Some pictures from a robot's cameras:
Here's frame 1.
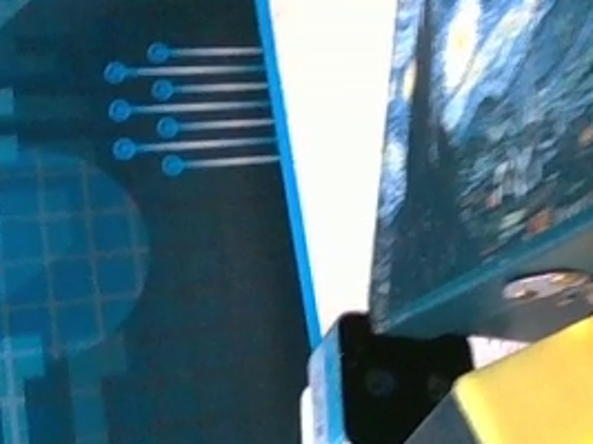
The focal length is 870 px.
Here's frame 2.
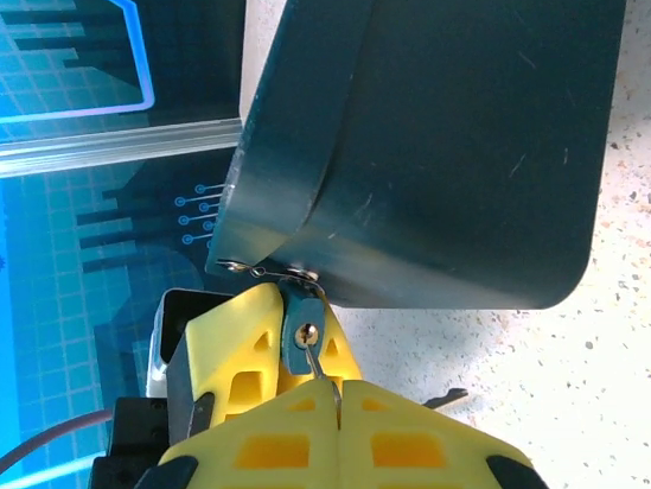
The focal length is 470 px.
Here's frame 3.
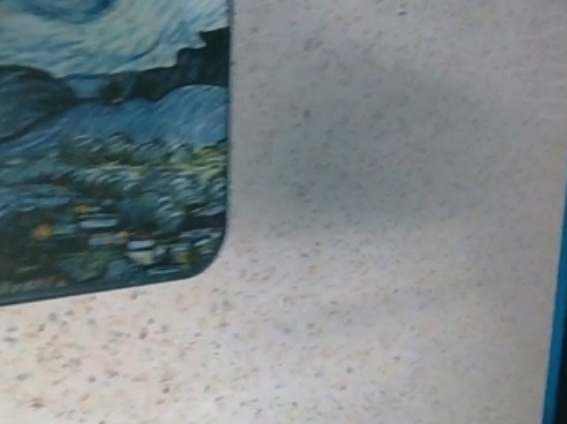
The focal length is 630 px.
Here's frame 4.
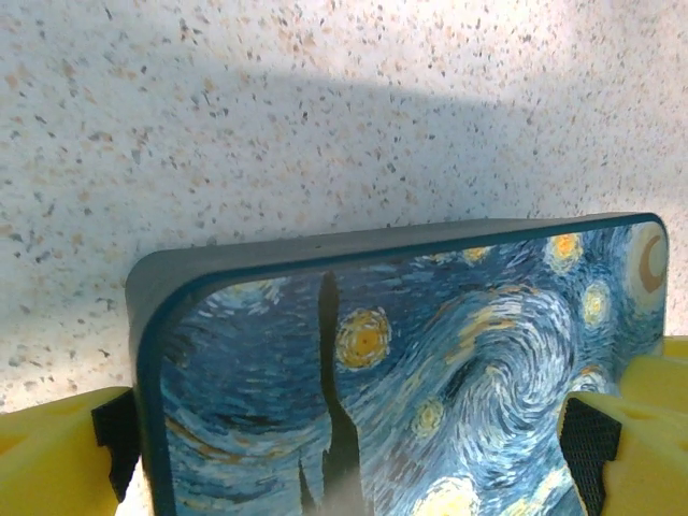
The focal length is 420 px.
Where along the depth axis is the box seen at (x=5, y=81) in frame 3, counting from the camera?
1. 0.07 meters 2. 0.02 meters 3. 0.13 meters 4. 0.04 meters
3. 0.13 meters
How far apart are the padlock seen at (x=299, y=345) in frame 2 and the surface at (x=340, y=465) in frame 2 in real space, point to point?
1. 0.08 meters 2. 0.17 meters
1. 0.08 meters
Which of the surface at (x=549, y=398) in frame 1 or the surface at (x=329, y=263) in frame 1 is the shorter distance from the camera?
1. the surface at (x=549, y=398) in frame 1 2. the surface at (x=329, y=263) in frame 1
1. the surface at (x=549, y=398) in frame 1
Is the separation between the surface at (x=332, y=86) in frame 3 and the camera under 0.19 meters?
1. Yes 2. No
2. No
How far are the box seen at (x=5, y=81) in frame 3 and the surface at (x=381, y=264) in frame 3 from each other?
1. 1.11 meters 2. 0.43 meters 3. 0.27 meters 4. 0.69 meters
3. 0.27 meters
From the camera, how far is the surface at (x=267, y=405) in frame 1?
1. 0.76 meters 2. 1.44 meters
1. 0.76 meters
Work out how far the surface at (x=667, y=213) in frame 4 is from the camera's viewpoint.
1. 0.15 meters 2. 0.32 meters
2. 0.32 meters
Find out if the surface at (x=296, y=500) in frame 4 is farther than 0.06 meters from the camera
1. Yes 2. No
1. Yes
